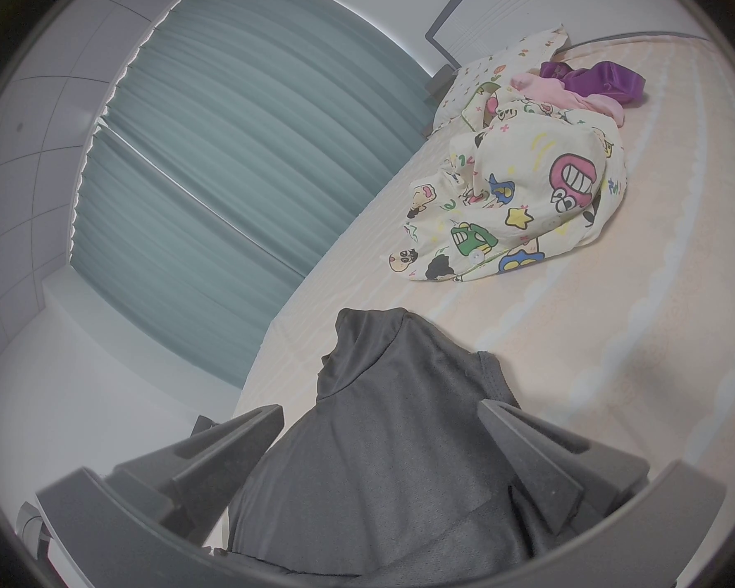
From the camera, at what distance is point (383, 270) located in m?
0.405

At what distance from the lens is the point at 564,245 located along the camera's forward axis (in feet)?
0.415

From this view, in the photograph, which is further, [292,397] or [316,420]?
[292,397]

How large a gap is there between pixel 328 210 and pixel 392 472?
1.514 m

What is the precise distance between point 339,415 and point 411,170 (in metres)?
0.864

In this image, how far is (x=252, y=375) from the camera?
0.870 meters

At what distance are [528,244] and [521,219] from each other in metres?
0.023

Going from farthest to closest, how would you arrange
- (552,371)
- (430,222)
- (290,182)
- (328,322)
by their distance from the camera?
(290,182)
(328,322)
(430,222)
(552,371)

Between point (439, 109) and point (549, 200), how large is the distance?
3.664ft

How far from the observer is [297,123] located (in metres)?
1.142

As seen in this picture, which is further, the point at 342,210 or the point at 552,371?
the point at 342,210

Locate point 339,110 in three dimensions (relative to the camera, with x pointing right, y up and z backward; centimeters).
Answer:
(-19.0, 119.4, -113.5)

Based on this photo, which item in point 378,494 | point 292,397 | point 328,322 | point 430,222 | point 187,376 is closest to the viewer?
point 378,494

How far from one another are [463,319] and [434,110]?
171.0 centimetres

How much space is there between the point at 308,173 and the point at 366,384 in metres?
1.464

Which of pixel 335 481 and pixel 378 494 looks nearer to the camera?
pixel 378 494

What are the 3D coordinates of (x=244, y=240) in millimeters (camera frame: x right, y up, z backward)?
(-926, 404, -1474)

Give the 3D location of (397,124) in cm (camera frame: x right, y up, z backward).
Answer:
(19.1, 114.9, -122.5)

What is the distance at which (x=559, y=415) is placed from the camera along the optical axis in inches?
3.42

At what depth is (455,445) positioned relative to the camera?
12.0cm

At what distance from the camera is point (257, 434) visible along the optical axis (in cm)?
6.8

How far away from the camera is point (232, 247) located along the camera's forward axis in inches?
58.43

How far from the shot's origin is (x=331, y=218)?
146.2 cm
